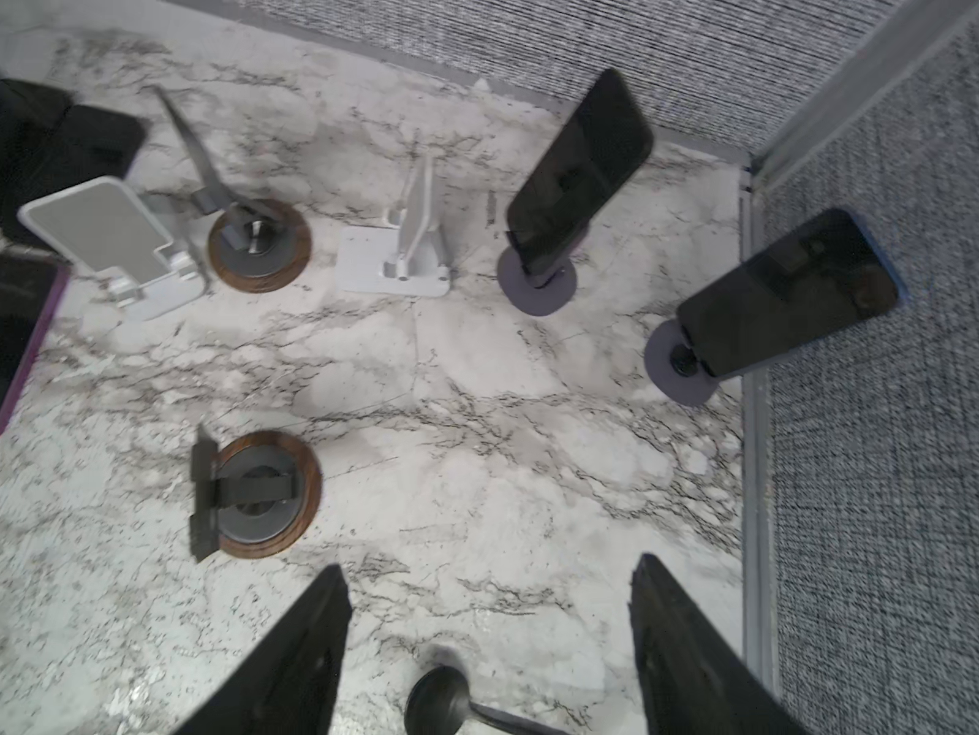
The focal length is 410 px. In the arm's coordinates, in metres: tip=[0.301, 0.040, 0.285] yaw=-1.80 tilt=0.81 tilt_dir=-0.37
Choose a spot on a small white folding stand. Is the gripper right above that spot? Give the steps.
Small white folding stand: at (96, 223)
Spot straight below the gripper: (427, 526)
Offset right in the image ~ -0.256 m
Offset up in the image ~ 0.205 m
Image right, in the arm's axes = (cos(yaw), sin(yaw)) = (cos(-1.80), sin(-1.80)) = (-0.227, -0.974)
Image up, in the arm's axes = (-sin(yaw), cos(yaw)) = (0.974, -0.227)
Move = offset right * image right + offset up * image up = -0.256 * (-0.227, -0.974) + 0.205 * (0.974, -0.227) = (0.258, 0.203) m
New position = tip + move = (0.301, 0.040) + (0.258, 0.203) = (0.559, 0.243) m
Distance to move = sqrt(0.258**2 + 0.203**2) = 0.328 m
Lined up (within 0.02 m)? 0.328 >= 0.02, so no
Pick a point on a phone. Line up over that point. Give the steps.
Phone: at (602, 144)
Spot straight below the gripper: (427, 526)
Offset right in the image ~ 0.109 m
Offset up in the image ~ 0.241 m
Image right, in the arm's axes = (cos(yaw), sin(yaw)) = (cos(-1.80), sin(-1.80)) = (-0.227, -0.974)
Image up, in the arm's axes = (-sin(yaw), cos(yaw)) = (0.974, -0.227)
Move = offset right * image right + offset up * image up = 0.109 * (-0.227, -0.974) + 0.241 * (0.974, -0.227) = (0.210, -0.161) m
New position = tip + move = (0.301, 0.040) + (0.210, -0.161) = (0.511, -0.121) m
Distance to move = sqrt(0.210**2 + (-0.161)**2) = 0.265 m
Lined up before the move (within 0.02 m)? 0.265 >= 0.02, so no
